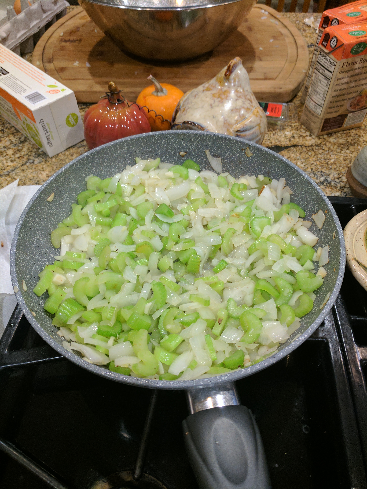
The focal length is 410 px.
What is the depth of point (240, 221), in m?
0.409
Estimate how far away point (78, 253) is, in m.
0.402
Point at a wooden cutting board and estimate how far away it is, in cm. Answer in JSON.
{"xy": [109, 63], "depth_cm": 63.4}
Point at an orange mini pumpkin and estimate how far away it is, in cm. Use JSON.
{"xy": [159, 103], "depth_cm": 53.5}
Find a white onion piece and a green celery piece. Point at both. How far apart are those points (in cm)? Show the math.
White onion piece: at (91, 354), depth ≈ 32.7 cm
Green celery piece: at (250, 326), depth ≈ 33.5 cm
Difference in the image plane ≈ 12.8 cm
Depth difference = 33.5 - 32.7 = 0.8 cm
Distance = sqrt(difference in the image plane^2 + depth difference^2) = sqrt(12.8^2 + 0.8^2) = 12.8 cm
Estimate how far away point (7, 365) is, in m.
0.355
